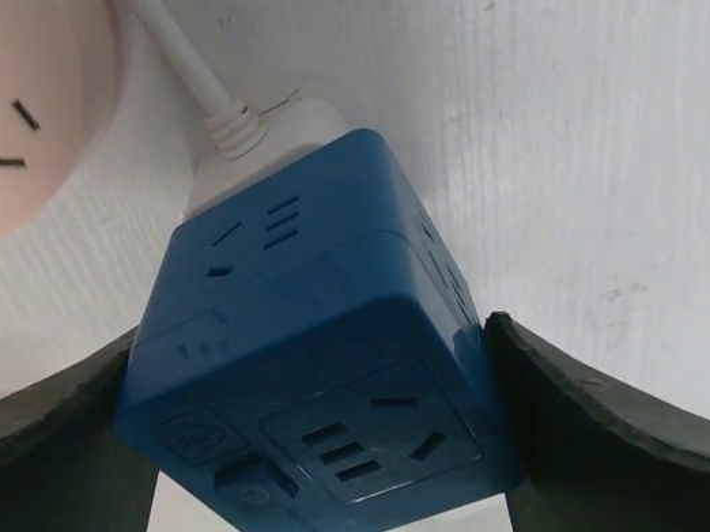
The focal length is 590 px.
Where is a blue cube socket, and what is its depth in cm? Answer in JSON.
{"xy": [308, 400], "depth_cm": 9.9}
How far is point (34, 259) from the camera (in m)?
0.20
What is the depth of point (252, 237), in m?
0.12
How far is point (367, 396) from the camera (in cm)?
9.9
